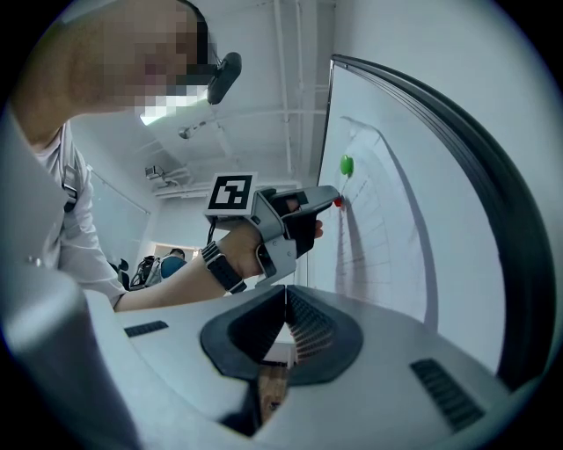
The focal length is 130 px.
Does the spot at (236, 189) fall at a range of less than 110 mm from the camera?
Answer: No.
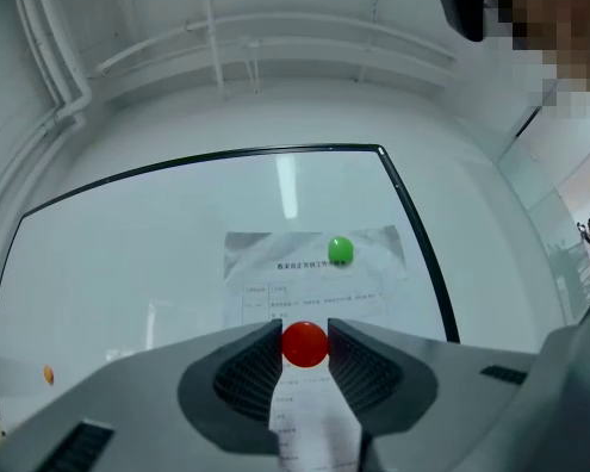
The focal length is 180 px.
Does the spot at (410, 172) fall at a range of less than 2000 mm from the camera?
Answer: Yes.
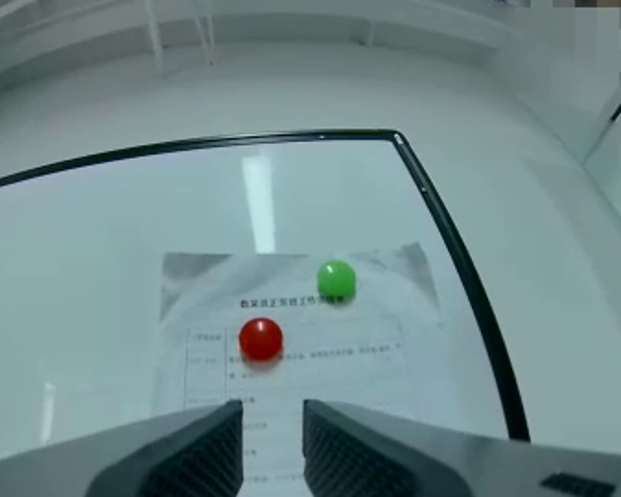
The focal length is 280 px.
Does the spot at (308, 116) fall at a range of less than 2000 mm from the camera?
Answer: Yes.
